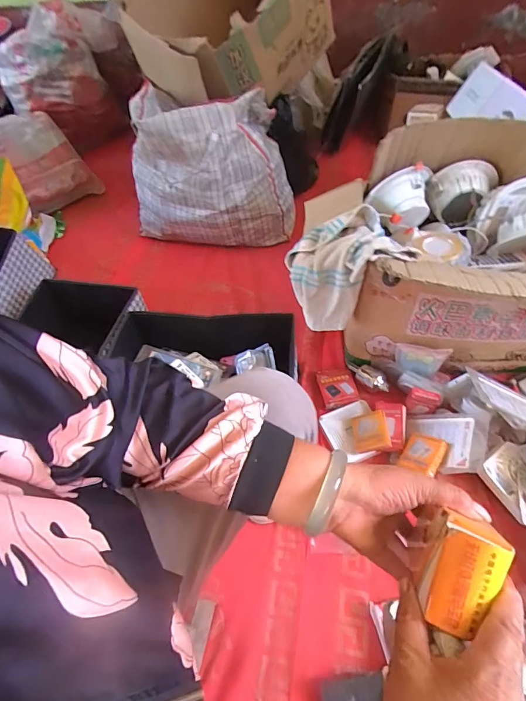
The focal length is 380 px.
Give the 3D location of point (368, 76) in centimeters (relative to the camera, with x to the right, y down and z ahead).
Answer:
(37.0, -96.7, 132.9)

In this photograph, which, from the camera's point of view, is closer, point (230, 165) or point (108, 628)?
point (108, 628)

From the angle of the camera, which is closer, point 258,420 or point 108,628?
point 108,628

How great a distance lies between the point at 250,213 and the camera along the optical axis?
4.007ft

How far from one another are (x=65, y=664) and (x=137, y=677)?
55 mm

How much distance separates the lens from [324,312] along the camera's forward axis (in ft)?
2.627

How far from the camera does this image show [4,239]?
1.132 m

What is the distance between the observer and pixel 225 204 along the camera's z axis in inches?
45.63

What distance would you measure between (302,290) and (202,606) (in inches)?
24.67

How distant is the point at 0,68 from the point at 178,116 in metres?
1.631

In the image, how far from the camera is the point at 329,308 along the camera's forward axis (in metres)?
0.791

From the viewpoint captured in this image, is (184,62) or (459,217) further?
(184,62)

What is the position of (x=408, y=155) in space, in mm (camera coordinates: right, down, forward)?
(328, -439, 851)

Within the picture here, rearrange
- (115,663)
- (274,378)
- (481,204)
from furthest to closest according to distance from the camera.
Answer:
(481,204)
(274,378)
(115,663)

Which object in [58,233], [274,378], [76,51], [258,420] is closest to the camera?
[258,420]

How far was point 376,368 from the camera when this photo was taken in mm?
931

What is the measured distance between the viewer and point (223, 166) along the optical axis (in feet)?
3.550

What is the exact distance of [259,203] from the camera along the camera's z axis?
1203 millimetres

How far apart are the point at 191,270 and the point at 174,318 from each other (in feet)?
1.510

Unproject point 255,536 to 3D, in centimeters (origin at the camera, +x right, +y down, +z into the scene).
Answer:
(-1.5, 37.8, 76.6)

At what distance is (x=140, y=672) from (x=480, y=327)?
2.639ft

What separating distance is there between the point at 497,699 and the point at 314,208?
94.2cm

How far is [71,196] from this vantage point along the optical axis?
167.6 cm
